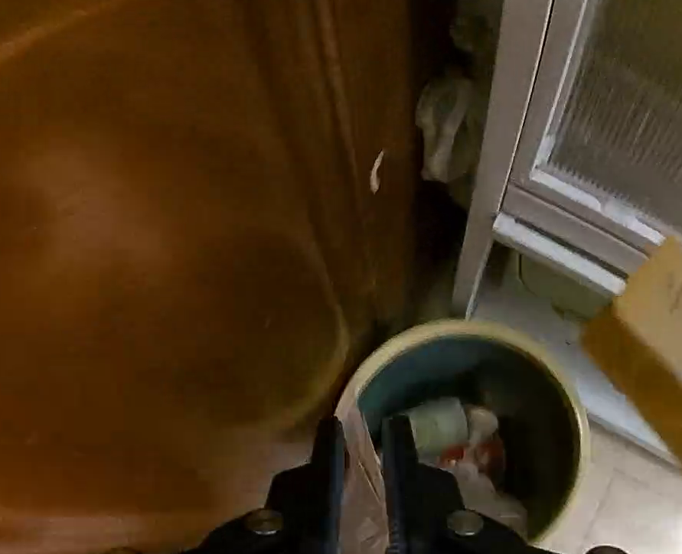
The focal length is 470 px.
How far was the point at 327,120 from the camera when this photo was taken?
0.201m

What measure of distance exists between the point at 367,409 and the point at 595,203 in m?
0.293

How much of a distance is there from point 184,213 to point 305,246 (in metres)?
0.100

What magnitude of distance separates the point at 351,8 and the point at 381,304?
27.9 cm

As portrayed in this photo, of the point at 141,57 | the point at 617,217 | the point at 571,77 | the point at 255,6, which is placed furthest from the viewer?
the point at 617,217

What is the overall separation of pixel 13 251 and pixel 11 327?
2.1cm

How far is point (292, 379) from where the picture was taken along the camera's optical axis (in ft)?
1.043

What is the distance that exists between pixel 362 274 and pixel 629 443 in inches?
20.05

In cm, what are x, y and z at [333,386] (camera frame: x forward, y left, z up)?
(41.1, 0.7, -9.6)

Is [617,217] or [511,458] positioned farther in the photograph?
[511,458]

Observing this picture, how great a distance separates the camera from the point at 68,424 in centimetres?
13.5

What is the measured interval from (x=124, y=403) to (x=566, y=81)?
0.792ft

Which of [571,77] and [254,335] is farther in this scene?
[254,335]

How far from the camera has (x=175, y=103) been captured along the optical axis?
12.2cm

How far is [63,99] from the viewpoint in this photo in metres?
0.088

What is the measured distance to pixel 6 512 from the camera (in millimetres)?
114

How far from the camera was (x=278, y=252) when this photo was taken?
0.223 meters

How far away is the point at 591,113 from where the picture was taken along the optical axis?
0.205m

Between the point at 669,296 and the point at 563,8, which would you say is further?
the point at 563,8

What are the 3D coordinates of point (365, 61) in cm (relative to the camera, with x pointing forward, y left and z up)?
(20.0, -1.1, 9.9)

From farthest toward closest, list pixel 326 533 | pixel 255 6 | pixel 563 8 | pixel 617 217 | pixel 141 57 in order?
1. pixel 617 217
2. pixel 563 8
3. pixel 255 6
4. pixel 141 57
5. pixel 326 533

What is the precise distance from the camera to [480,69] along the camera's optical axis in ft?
0.862

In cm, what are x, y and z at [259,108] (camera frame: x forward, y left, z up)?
(15.8, 2.9, 6.0)
